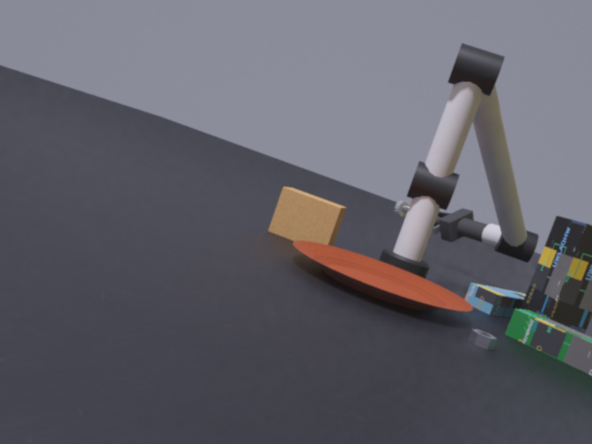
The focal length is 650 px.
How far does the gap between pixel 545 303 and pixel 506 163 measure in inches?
10.84

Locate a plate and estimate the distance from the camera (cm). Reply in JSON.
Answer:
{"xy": [381, 279], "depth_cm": 93.3}

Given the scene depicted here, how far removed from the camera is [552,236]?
99.6cm

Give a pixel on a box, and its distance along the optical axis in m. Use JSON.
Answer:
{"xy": [494, 299], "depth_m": 0.975}

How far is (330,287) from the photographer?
76.5 cm

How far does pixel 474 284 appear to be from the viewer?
100.4cm

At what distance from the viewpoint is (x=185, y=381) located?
0.357m

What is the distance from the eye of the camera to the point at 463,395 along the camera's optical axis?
51.0 cm

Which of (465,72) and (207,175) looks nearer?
(465,72)

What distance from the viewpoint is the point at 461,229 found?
1.405 metres

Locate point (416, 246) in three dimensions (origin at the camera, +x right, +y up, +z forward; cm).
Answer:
(19.3, -3.9, 103.5)

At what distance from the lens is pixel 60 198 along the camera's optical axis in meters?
0.741

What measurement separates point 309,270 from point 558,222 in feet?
1.391

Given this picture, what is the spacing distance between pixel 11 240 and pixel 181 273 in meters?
0.145

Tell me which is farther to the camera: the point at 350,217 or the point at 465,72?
the point at 350,217

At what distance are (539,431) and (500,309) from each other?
526 mm

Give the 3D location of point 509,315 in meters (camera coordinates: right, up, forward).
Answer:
(0.339, -0.149, 1.018)

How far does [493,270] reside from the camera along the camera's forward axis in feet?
6.049

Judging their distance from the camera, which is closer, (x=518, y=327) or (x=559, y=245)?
(x=518, y=327)
